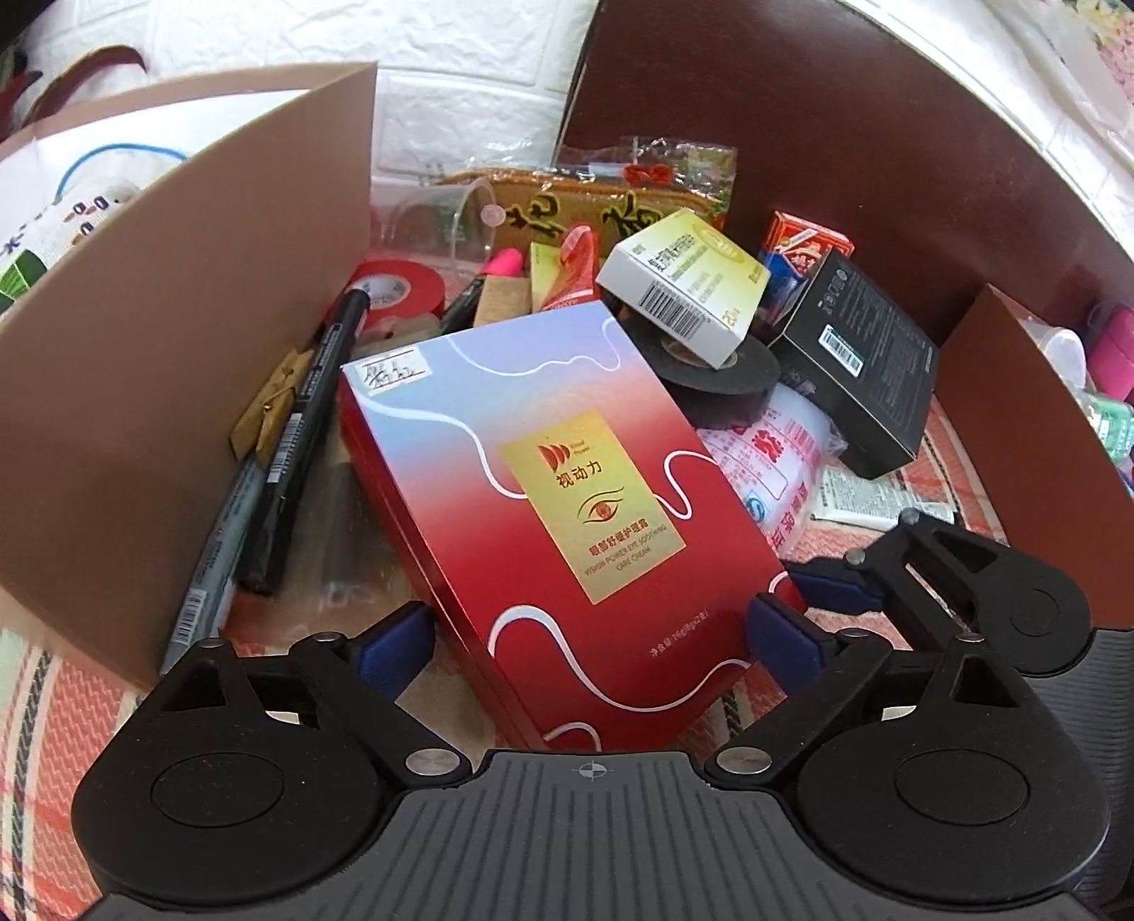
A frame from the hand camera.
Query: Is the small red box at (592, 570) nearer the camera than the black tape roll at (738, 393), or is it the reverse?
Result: small red box
